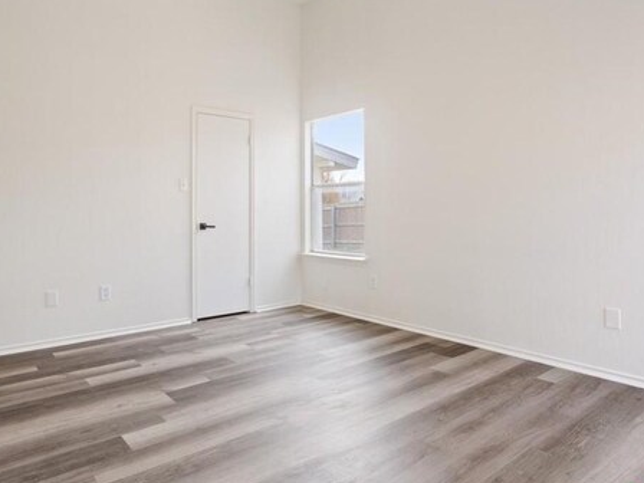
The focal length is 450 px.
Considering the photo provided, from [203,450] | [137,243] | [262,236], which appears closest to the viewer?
[203,450]

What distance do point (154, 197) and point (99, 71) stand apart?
46.9 inches

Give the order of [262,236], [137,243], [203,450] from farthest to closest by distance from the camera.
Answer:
1. [262,236]
2. [137,243]
3. [203,450]

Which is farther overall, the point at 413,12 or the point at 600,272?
the point at 413,12

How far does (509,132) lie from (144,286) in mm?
3356

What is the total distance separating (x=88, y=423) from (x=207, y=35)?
3.67 metres

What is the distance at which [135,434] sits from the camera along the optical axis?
217cm

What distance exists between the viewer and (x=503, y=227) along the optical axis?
3553 millimetres

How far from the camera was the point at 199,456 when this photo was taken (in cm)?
200

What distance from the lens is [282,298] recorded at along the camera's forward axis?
5.16 meters

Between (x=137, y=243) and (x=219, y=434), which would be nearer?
(x=219, y=434)

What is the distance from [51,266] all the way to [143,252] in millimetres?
773

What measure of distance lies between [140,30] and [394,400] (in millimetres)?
3720

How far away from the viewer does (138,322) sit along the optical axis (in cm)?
403

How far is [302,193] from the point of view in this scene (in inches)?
207

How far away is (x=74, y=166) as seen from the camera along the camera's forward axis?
11.7 ft

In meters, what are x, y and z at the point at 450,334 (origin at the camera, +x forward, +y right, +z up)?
(3.92, 1.07, -0.77)

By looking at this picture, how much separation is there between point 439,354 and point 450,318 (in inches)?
19.2

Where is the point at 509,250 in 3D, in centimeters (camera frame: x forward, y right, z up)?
(353, 141, -6)

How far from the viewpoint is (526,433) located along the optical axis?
2.32 metres

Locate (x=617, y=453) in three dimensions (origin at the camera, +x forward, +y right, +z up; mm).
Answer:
(2179, 1318, -948)

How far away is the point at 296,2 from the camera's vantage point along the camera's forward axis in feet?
16.4

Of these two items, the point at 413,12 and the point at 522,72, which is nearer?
the point at 522,72
